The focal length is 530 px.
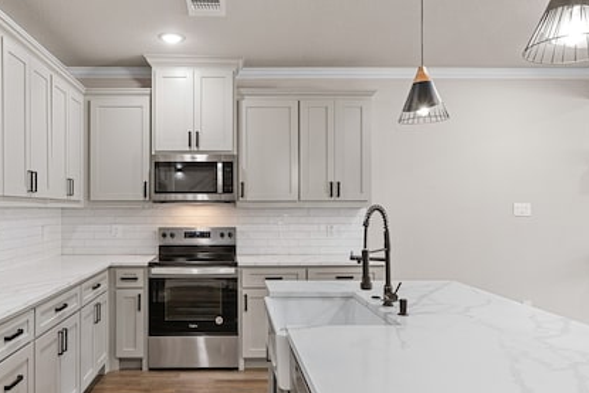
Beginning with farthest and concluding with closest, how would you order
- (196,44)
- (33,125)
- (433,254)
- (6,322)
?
(433,254)
(196,44)
(33,125)
(6,322)

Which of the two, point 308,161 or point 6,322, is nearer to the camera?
point 6,322

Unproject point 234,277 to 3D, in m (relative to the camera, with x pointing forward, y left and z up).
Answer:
(4.23, 0.49, -0.66)

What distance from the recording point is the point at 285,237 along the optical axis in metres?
4.89

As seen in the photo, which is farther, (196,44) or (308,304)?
(196,44)

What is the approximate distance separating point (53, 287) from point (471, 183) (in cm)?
382

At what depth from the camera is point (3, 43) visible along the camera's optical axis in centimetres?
266

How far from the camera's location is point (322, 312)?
2.62 metres

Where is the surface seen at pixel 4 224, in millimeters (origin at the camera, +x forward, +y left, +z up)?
(3428, 2005, -195)

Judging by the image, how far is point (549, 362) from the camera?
145cm

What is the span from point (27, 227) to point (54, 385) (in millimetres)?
1554

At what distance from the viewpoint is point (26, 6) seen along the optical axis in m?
3.22

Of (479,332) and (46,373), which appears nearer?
(479,332)

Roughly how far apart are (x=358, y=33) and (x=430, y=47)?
0.74 m

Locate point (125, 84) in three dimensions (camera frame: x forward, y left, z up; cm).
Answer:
(475, 157, 104)

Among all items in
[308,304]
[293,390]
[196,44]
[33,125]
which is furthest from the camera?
[196,44]

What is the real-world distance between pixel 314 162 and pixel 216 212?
39.7 inches

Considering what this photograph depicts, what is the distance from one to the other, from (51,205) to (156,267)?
966 mm

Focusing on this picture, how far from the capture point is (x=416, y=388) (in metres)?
1.21

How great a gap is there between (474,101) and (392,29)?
1.55m

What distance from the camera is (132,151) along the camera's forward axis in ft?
14.4

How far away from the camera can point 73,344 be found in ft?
10.3

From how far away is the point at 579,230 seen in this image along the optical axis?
17.0ft
